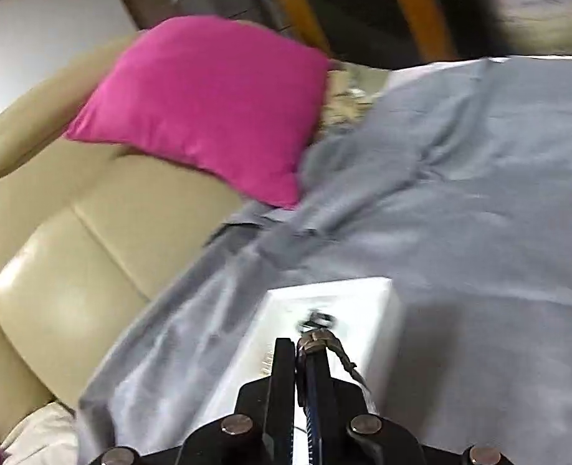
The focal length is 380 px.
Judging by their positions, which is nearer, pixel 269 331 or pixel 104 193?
pixel 269 331

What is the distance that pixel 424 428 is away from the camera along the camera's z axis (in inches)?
9.28

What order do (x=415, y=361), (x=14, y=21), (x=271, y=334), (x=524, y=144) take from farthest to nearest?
1. (x=14, y=21)
2. (x=524, y=144)
3. (x=271, y=334)
4. (x=415, y=361)

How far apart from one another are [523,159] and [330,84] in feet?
1.25

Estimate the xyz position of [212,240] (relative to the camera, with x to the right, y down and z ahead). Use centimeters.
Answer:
(-10.8, 1.2, 56.1)

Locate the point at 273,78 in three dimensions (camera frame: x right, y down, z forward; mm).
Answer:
(-22, -255, 599)

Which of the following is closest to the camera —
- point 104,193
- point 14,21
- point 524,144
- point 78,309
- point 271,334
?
point 271,334

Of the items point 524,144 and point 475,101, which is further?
point 475,101

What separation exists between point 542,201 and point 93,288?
60.1 centimetres

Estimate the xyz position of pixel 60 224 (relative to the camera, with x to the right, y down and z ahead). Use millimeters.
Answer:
(-360, -16, 537)

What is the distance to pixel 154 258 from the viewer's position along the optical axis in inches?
21.21

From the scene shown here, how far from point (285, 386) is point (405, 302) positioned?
27.6 centimetres

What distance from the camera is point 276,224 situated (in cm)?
52.5

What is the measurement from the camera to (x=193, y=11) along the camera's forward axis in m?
3.81

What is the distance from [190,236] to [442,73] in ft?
1.61

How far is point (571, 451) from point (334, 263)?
336 mm

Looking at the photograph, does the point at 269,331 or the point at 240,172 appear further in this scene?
the point at 240,172

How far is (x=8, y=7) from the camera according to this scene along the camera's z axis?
267.4 cm

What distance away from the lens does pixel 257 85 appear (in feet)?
1.90

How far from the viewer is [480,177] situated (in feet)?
1.51

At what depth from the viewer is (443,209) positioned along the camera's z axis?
1.408 feet

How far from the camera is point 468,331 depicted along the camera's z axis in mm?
284

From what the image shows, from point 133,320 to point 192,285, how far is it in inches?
4.04
